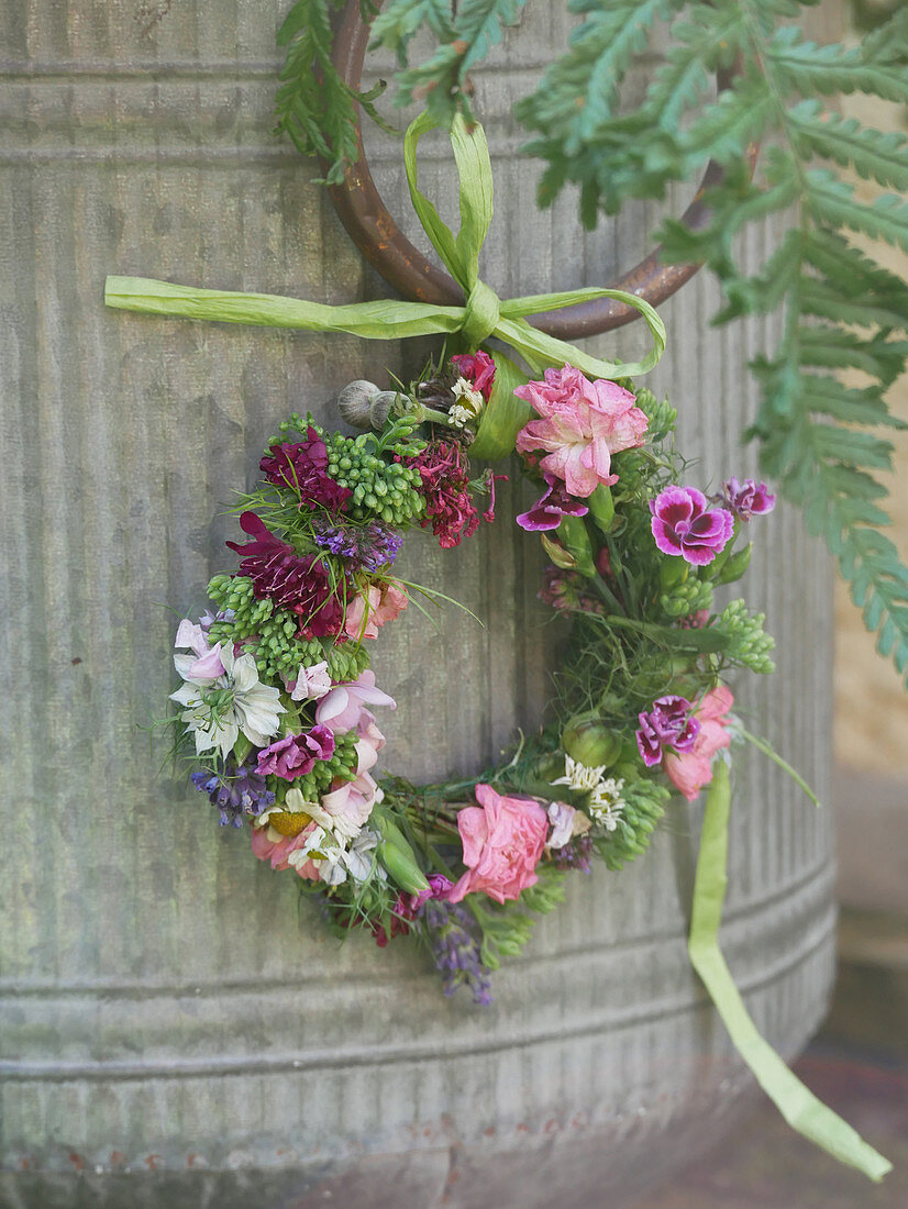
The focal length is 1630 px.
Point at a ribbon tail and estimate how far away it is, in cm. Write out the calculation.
Pixel: (739, 1016)
Endpoints: (717, 762), (873, 1179)
Size in the image = sqrt((873 - 717)^2 + (1179 - 762)^2) = 445 px
Actual size: about 16.8 cm
Depth = focal length * actual size / size in the image = 1630 * 16.8 / 445 = 61.5 cm
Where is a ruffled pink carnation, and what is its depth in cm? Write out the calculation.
Pixel: (579, 426)
Endpoints: (536, 383), (617, 480)
Size in the image = sqrt((617 - 536)^2 + (480 - 383)^2) = 126 px
Actual size: about 4.1 cm
Depth = focal length * actual size / size in the image = 1630 * 4.1 / 126 = 53.0 cm
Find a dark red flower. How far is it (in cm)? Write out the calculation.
Pixel: (289, 578)
Endpoints: (240, 518), (339, 630)
Size in the image = sqrt((339 - 240)^2 + (630 - 518)^2) = 149 px
Actual size: about 4.8 cm
Depth = focal length * actual size / size in the image = 1630 * 4.8 / 149 = 52.5 cm
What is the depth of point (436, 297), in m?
0.553
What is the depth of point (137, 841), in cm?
57.1
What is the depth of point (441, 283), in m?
0.552
